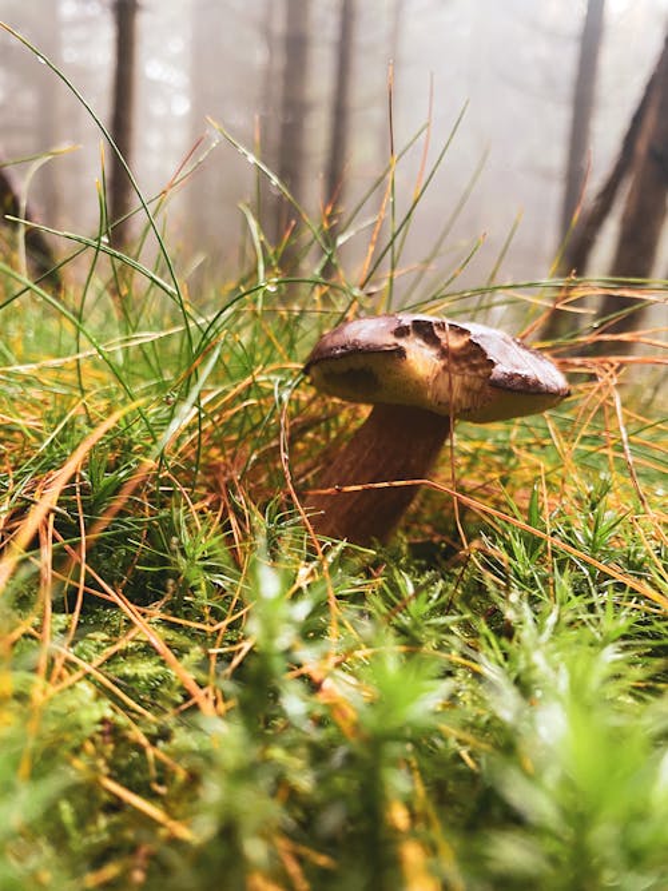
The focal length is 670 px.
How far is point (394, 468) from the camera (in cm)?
22.8
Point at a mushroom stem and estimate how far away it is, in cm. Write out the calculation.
Pixel: (378, 462)
Opposite edges: (327, 536), (426, 410)
Span in pixels = √((426 - 327)² + (536 - 410)²) = 160 px
True span ≈ 5.5 cm
Depth = focal length · true span / span in pixels = 670 · 5.5 / 160 = 23.0 cm
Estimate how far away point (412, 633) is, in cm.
15.0
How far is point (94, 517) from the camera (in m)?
0.182
